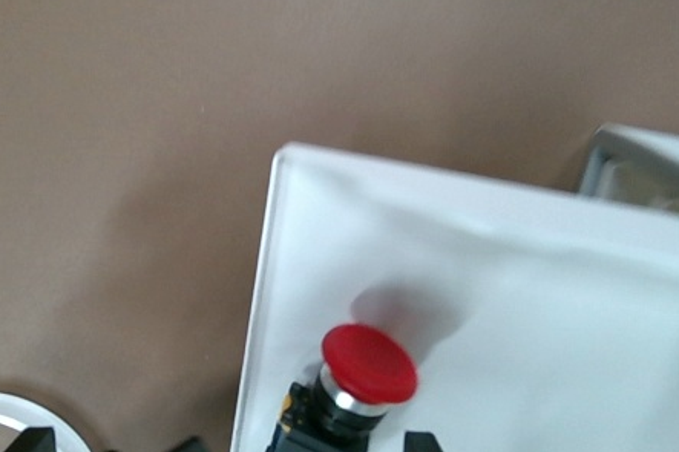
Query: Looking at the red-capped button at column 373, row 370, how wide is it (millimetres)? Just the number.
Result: 35
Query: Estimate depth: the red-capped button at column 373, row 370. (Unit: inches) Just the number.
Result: 8.1
